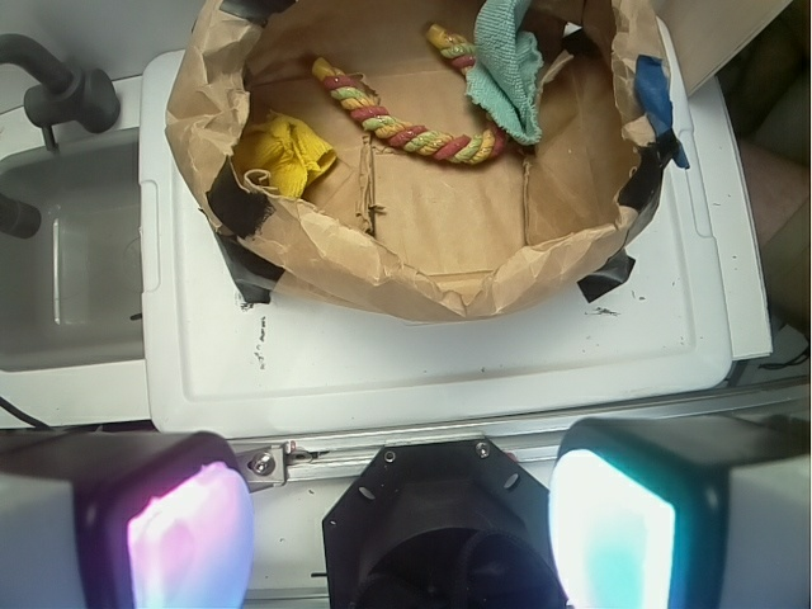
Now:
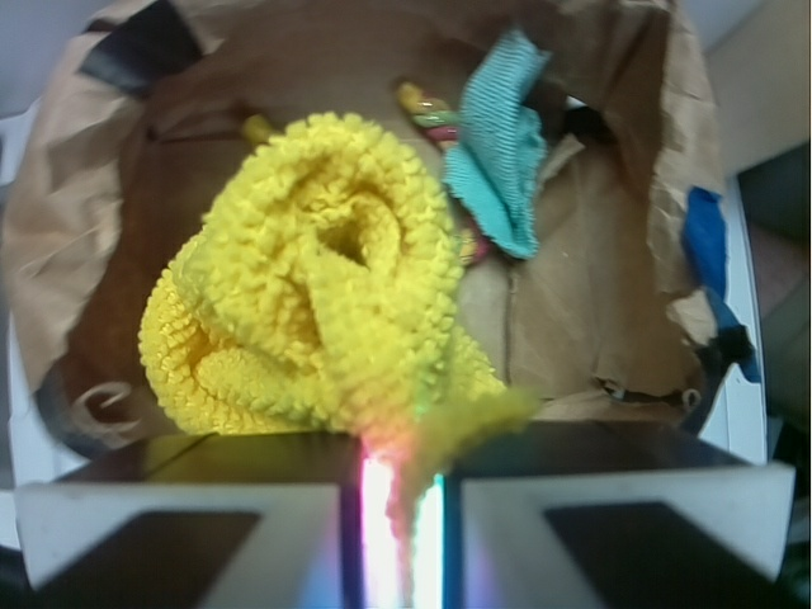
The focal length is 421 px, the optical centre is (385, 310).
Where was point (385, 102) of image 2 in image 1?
[418, 43]
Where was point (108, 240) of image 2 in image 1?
[243, 115]
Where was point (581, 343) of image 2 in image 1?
[587, 218]
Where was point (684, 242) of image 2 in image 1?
[636, 94]
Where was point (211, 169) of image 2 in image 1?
[289, 102]
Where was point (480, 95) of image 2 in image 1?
[487, 20]
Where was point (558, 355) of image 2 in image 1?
[568, 228]
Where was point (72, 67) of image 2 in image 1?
[216, 5]
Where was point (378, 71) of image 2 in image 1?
[411, 19]
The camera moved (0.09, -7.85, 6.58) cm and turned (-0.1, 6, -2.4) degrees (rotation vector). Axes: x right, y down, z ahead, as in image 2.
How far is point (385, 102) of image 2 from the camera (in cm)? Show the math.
Match in image 1: (418, 43)
Lens distortion: too large to triangulate
Depth by eye ≈ 23.5 cm
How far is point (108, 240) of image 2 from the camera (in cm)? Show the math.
Match in image 1: (243, 115)
Lens distortion: too large to triangulate
Depth by eye ≈ 12.9 cm
